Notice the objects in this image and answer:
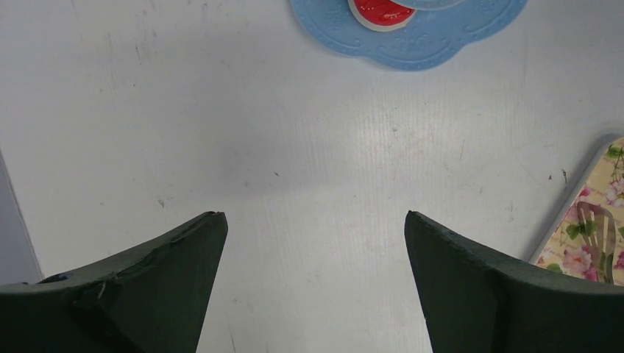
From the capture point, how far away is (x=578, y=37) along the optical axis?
1.052 feet

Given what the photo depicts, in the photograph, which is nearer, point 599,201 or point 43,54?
point 43,54

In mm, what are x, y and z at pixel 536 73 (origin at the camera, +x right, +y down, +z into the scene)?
(229, -111, 328)

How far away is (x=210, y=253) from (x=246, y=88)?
236mm

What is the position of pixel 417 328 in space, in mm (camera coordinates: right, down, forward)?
(126, 184, 395)

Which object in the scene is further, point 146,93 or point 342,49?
point 146,93

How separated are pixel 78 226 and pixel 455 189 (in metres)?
0.433

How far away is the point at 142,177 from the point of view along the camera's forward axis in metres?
0.352

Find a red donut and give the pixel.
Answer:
[379,11]

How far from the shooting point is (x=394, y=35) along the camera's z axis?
0.314 m

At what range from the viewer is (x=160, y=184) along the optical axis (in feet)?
1.160

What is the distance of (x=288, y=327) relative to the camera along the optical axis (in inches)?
15.51

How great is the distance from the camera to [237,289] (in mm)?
382

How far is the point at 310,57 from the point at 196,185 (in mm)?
185

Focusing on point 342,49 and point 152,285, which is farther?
point 342,49

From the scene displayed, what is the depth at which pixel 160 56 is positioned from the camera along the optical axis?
0.324 meters

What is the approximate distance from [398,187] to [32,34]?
1.344 feet

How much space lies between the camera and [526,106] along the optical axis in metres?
0.336
